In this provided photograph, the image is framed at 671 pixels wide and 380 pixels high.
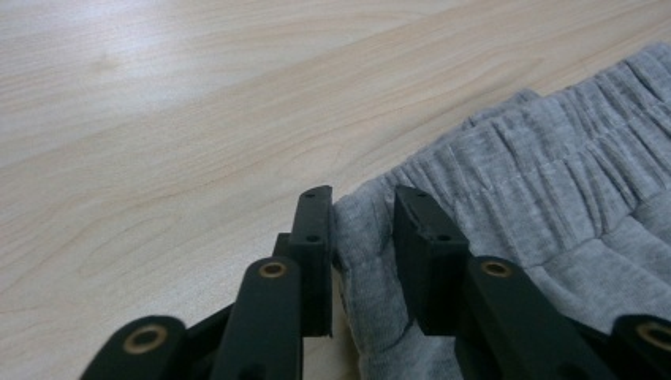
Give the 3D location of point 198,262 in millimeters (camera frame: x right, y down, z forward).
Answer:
(-49, 26, 123)

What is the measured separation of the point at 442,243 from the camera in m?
0.073

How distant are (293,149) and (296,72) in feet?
0.141

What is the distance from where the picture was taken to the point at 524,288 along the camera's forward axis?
2.50 inches

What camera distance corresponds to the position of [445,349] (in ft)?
0.304

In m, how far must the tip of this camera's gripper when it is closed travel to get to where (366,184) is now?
0.013

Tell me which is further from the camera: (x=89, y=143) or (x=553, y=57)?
(x=553, y=57)

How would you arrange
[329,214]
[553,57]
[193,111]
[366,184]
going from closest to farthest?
[329,214], [366,184], [193,111], [553,57]

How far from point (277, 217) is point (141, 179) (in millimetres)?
54

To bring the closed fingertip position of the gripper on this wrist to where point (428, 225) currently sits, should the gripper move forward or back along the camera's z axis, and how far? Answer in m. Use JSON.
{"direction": "back", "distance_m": 0.032}

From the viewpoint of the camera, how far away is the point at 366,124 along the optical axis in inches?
6.21

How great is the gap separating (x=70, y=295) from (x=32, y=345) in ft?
0.054

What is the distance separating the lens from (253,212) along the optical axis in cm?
13.3

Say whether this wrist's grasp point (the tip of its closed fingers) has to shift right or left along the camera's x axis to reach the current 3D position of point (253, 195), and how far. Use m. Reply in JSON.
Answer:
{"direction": "left", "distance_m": 0.042}

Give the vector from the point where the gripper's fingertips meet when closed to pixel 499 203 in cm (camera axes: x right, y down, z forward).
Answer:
(4.9, -0.3, 0.9)

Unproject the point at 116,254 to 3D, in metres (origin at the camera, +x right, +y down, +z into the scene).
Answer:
(-0.077, 0.022, 0.120)

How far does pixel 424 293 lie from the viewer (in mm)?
76

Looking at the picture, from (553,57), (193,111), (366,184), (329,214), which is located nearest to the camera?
(329,214)

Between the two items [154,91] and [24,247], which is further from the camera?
[154,91]

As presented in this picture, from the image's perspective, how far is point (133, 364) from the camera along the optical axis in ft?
0.167

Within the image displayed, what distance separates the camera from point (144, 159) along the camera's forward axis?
13.6 cm

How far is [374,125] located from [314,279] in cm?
9.8

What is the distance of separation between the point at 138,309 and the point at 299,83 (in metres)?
0.114

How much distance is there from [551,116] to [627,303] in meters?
0.077

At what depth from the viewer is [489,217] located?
0.123 meters

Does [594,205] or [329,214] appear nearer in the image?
[329,214]

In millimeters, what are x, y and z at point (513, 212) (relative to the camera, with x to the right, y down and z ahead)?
(64, 8, 122)
